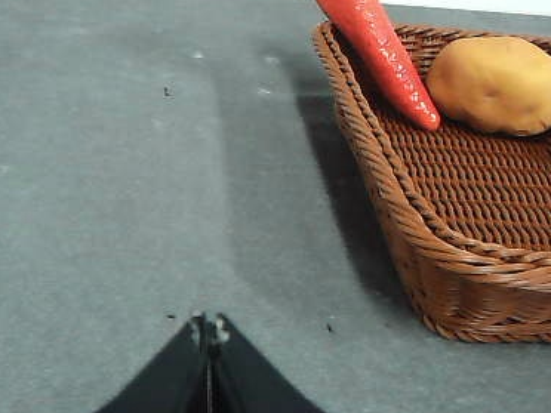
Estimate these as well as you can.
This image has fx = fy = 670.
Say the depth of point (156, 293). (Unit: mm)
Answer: Maybe 311 millimetres.
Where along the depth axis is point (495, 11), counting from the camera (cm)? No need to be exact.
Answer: Maybe 82 centimetres.
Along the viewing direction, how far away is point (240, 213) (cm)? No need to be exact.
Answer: Around 38 centimetres.
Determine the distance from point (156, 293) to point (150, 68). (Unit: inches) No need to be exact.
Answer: Somewhere around 11 inches.
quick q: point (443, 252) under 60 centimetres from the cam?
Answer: Yes.
